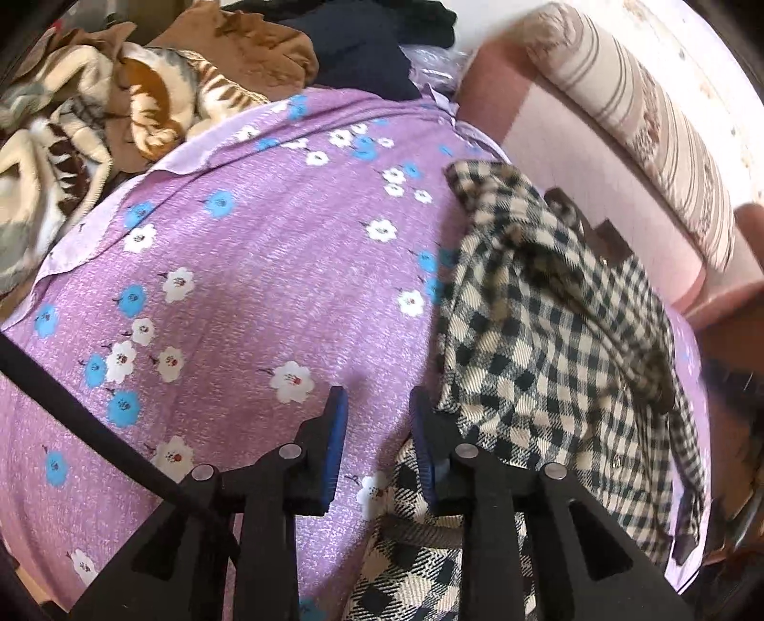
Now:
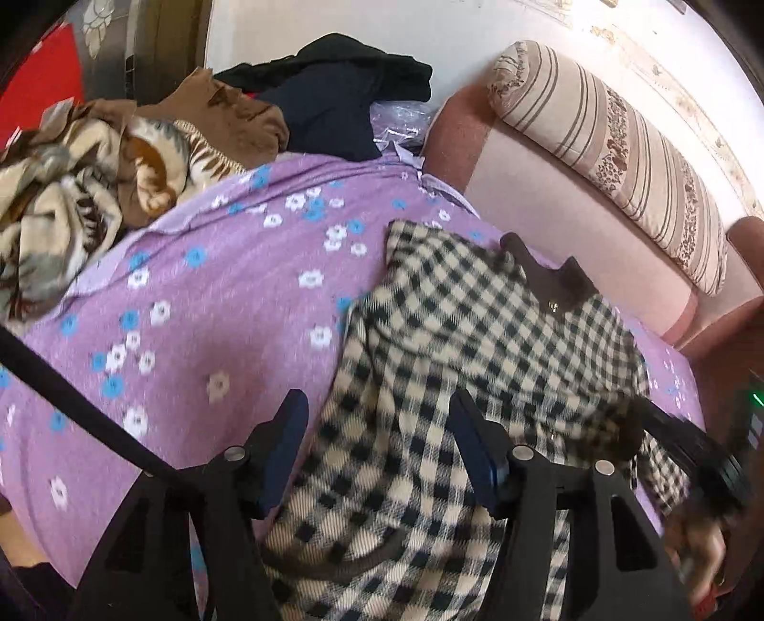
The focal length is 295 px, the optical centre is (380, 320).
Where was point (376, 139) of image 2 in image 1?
[411, 79]
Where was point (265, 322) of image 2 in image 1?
[337, 288]
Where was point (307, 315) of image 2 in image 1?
[390, 277]
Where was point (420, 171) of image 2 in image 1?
[454, 118]
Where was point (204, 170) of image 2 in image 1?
[220, 99]
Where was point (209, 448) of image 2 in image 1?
hidden
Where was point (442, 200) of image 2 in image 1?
[481, 150]
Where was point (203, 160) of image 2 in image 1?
[217, 89]
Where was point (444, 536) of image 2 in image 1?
hidden
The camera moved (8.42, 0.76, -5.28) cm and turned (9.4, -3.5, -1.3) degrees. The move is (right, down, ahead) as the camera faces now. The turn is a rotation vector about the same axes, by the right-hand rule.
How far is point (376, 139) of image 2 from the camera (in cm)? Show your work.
In image 1: (411, 79)
Lens distortion: too large to triangulate
Estimated depth: about 46.4 cm
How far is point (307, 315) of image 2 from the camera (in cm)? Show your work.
In image 1: (390, 277)
Lens distortion: small
Without the rotation = (390, 277) rotated by (-9.4, 3.5, 1.3) degrees = (408, 326)
Parallax in x = 408 - 307 = 101 px
Pixels from centre = 408 - 380 = 28 px
Depth = (focal length * move right - pixels from centre * move ahead) / parallax = (295 * 8.42 - 28 * (-5.28)) / 101 = (2483.9 - (-147.84)) / 101 = 2631.74 / 101 = 26.1 cm
